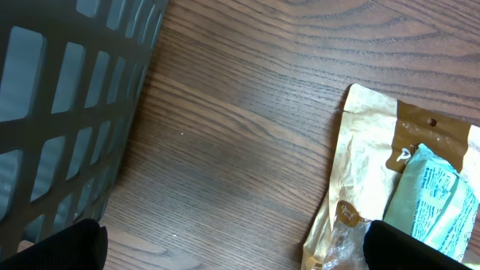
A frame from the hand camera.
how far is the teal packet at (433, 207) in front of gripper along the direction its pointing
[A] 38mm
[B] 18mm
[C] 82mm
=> C
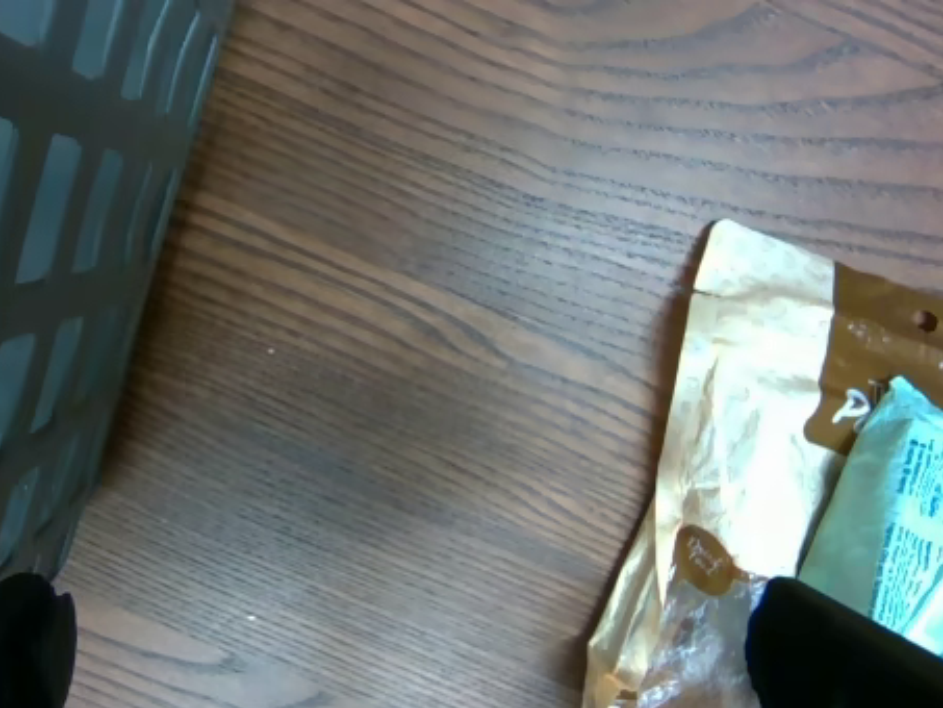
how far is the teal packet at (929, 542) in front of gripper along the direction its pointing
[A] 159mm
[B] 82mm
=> B
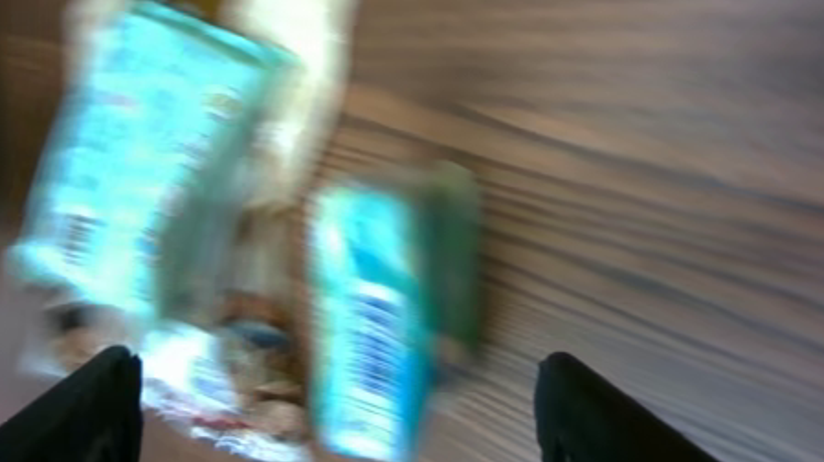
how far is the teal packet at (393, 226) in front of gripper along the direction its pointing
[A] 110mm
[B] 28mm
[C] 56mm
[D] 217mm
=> C
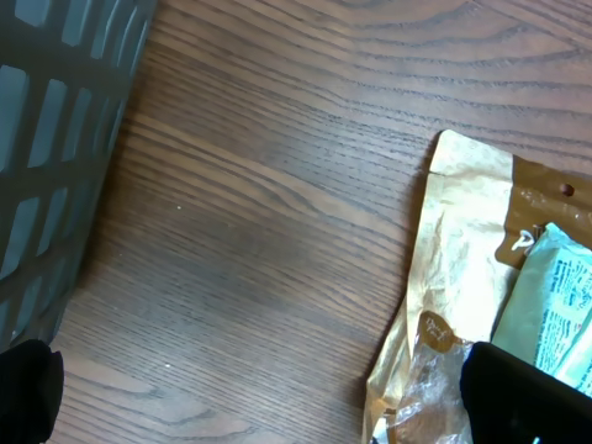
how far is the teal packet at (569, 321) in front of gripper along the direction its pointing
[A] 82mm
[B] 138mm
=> A
